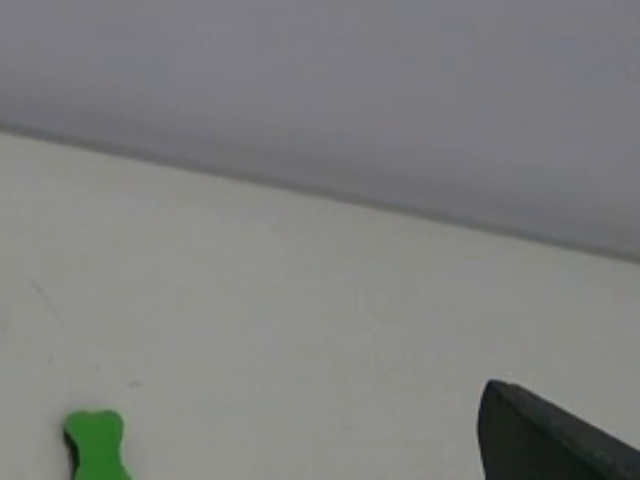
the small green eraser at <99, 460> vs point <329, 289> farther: Point <329, 289>.
